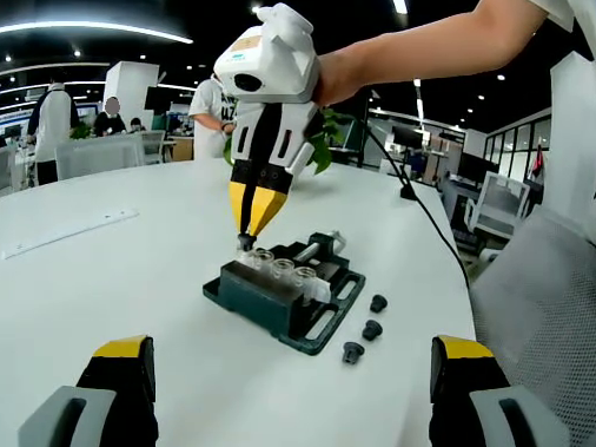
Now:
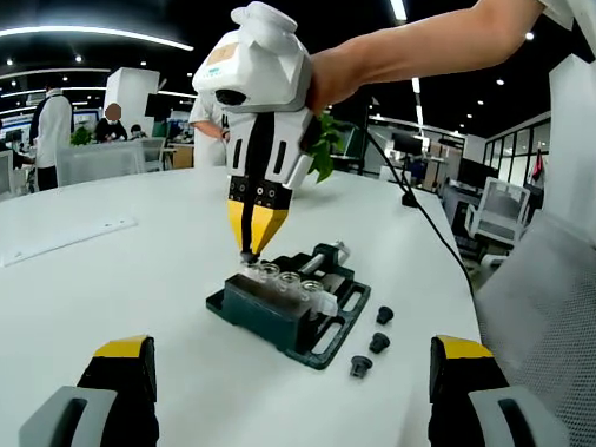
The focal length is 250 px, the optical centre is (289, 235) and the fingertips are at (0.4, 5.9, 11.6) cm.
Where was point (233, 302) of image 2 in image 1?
[229, 288]
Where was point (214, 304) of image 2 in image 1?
[211, 291]
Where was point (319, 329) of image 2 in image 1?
[313, 316]
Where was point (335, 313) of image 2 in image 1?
[328, 299]
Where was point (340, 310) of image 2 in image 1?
[334, 298]
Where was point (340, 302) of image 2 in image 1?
[335, 290]
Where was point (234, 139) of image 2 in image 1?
[241, 127]
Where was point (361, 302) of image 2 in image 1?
[355, 290]
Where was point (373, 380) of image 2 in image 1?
[366, 367]
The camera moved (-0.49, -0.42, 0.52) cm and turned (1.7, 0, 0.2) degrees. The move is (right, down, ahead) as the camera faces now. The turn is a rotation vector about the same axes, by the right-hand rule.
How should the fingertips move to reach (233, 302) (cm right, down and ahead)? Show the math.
Same point in image 1: (229, 288)
Lens distortion: small
Corrected for the turn = (229, 288) rotated by (-1.7, 0, -0.2) degrees = (229, 296)
Disparity in y = 296 − 302 = -6 px, too small to triangulate
Estimated depth ≈ 21.9 cm
Right of the camera ≈ -5.1 cm
Down from the camera ≈ 6.1 cm
From the fingertips = (right, down, depth) − fingertips = (-5.1, 6.1, 21.9) − (0.4, 5.9, 11.6) = (-5.5, 0.2, 10.3) cm
Is that point where the fingertips would close? no
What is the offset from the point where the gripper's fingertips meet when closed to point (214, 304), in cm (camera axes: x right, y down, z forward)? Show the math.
Same point in image 1: (211, 291)
Lens distortion: small
Corrected for the turn = (211, 291) rotated by (-1.7, 0, -0.2) degrees = (211, 299)
Disparity in y = 299 − 304 = -5 px, too small to triangulate
Estimated depth ≈ 24.3 cm
Right of the camera ≈ -7.7 cm
Down from the camera ≈ 7.1 cm
From the fingertips = (right, down, depth) − fingertips = (-7.7, 7.1, 24.3) − (0.4, 5.9, 11.6) = (-8.1, 1.2, 12.7) cm
Is that point where the fingertips would close? no
